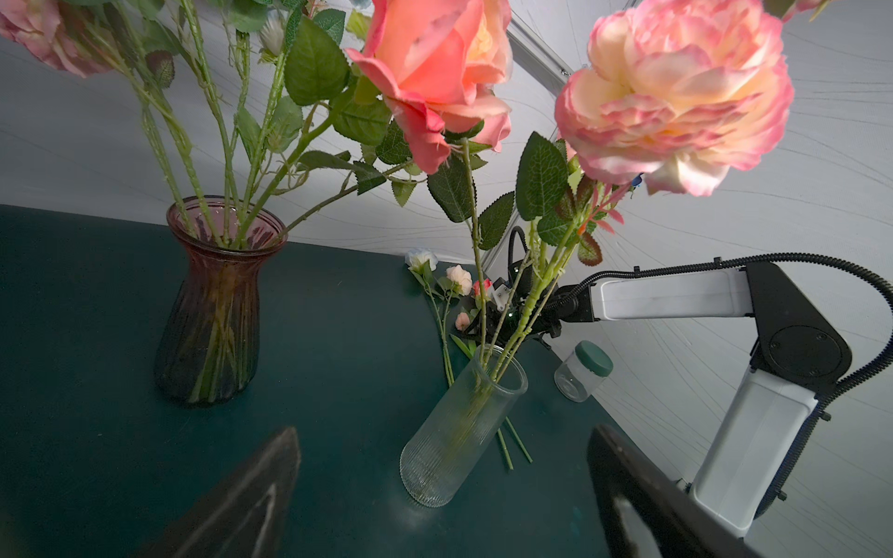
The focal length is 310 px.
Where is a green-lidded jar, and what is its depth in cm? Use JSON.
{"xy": [583, 372], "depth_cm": 69.0}
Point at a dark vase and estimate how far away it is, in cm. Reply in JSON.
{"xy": [212, 314], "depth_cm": 32.4}
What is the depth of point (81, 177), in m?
0.474
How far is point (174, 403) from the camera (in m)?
0.352
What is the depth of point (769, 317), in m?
0.340
